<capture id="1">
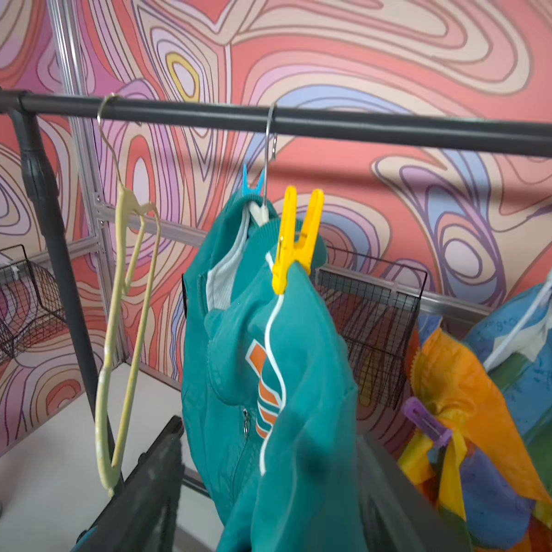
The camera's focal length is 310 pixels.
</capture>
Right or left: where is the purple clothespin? Right.
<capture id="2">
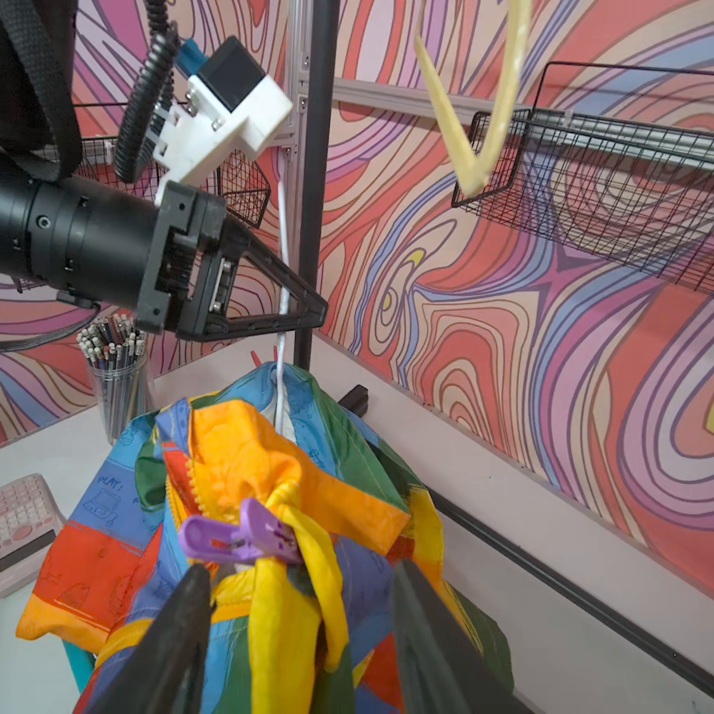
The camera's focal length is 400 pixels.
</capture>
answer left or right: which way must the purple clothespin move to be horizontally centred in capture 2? Right.
